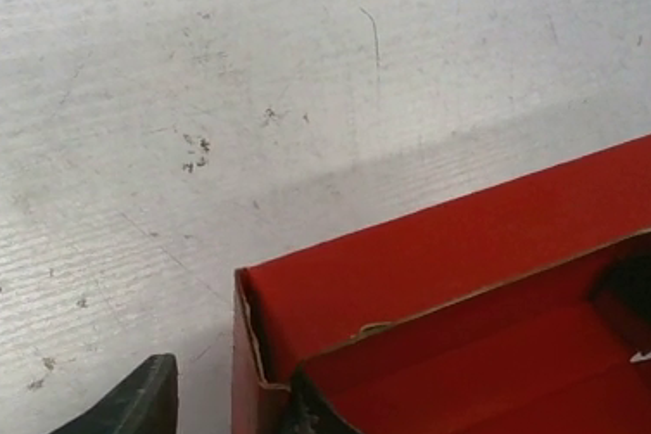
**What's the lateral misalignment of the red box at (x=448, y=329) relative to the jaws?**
right: 0.059 meters

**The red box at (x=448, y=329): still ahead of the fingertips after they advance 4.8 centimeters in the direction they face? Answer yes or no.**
no

